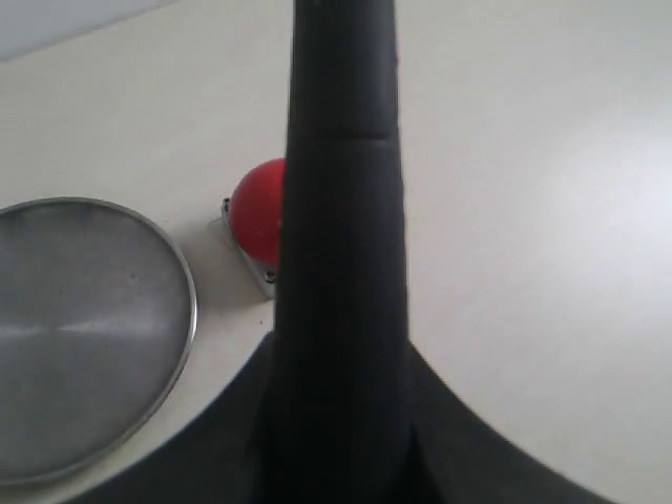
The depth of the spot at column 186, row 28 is 53.4 centimeters.
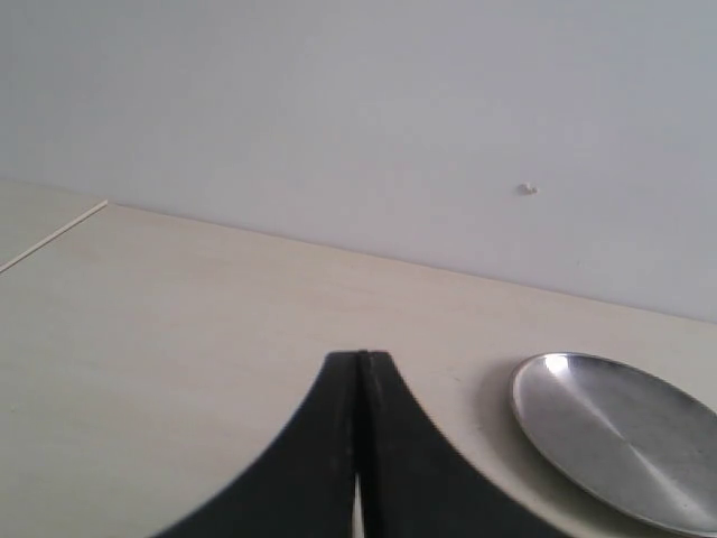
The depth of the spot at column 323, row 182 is 68.1 centimeters.
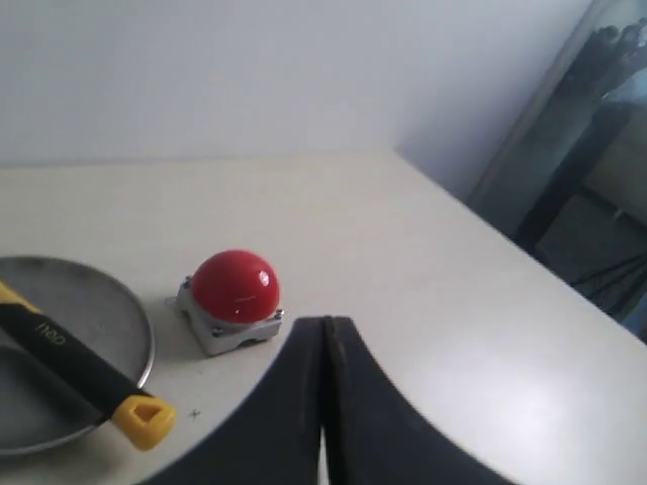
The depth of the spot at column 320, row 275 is 65.6 centimeters.
